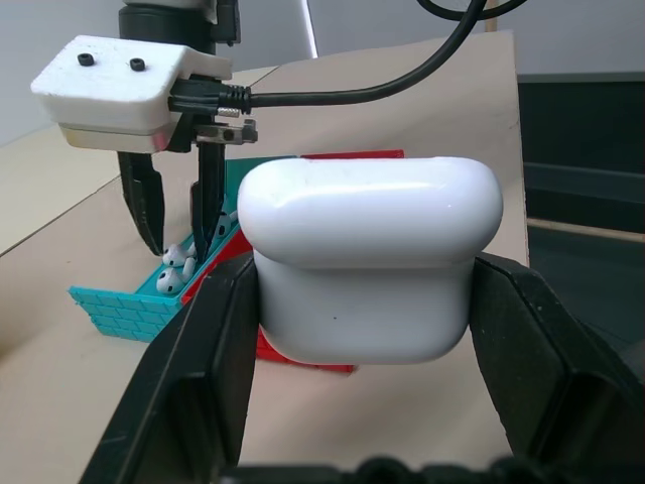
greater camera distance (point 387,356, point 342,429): point 342,429
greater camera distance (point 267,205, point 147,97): point 147,97
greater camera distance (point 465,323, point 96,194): point 96,194
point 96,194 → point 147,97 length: 27.4 cm
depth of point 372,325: 8.5 cm
